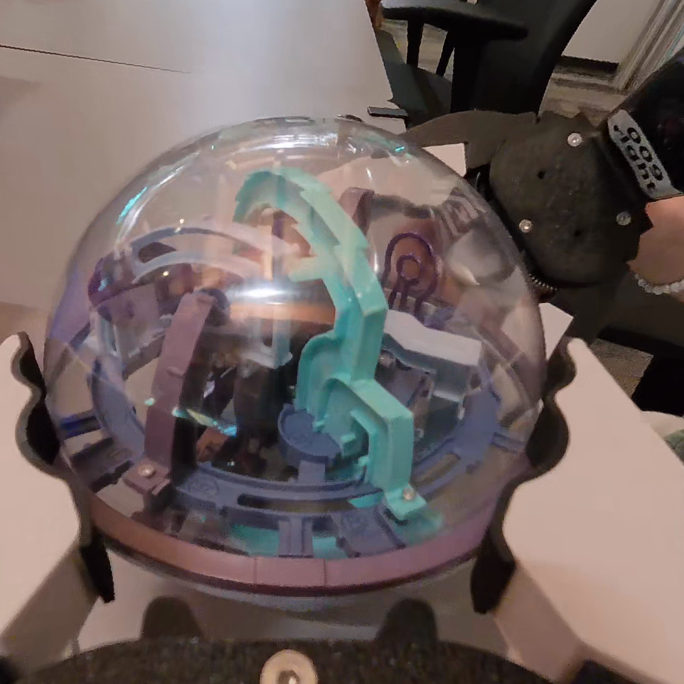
Is the grey table at (x=110, y=61) further away from the camera than pixel (x=500, y=446)? (yes/no)
yes

What is the depth value of pixel (x=653, y=569)?
~0.070 m

Who is nearer to the camera, pixel (x=440, y=306) or pixel (x=577, y=60)?
pixel (x=440, y=306)

